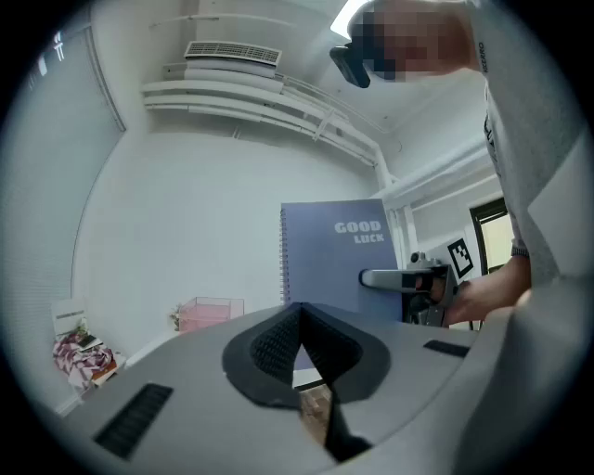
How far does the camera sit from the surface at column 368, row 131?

1.68 meters

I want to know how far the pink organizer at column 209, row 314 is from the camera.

0.69 meters

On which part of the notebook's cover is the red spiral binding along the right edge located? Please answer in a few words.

The spiral binding is on the left edge.

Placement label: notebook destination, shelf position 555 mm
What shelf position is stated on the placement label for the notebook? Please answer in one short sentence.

The stated shelf position is 555 mm.

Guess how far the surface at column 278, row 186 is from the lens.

1.35 meters

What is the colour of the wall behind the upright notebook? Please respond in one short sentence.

The wall is white.

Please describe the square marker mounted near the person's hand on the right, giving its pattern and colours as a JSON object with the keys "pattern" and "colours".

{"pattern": "blocky square fiducial marker", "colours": ["black", "white"]}

